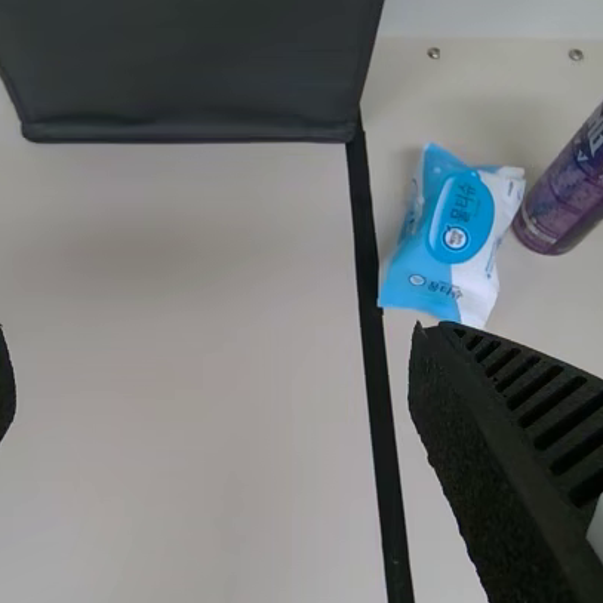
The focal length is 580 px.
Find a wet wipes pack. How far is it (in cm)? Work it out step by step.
Position in the image: (443, 265)
Edges: (432, 314), (473, 167)
Size in pixels = √((473 - 432)² + (314 - 167)²) = 153 px
True size ≈ 11.7 cm
Distance = focal length × true size / size in pixels = 580 × 11.7 / 153 = 44.4 cm
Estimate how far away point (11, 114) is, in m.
0.531
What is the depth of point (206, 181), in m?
0.506
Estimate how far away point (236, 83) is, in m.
0.468
